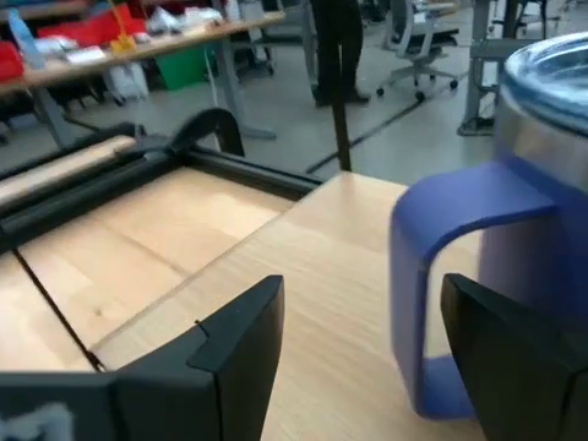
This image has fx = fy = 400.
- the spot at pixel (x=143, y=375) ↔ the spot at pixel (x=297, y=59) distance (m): 5.10
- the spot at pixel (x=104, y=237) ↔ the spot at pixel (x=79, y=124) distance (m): 3.71
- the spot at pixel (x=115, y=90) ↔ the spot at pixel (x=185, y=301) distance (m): 4.44
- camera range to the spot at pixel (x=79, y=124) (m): 3.55
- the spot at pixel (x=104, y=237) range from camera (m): 0.35
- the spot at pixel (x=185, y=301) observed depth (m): 0.20
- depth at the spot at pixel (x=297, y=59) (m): 4.76
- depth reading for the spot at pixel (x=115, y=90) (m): 4.07
